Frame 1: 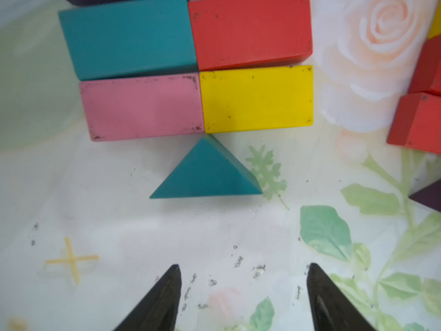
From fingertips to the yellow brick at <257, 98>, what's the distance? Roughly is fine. ~3 inches
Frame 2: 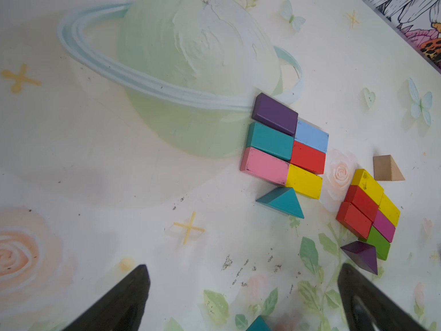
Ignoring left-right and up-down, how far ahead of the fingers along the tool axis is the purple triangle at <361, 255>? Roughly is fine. ~5 inches
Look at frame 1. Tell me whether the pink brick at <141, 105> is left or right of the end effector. Left
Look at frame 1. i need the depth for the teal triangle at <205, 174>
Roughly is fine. ~4 inches
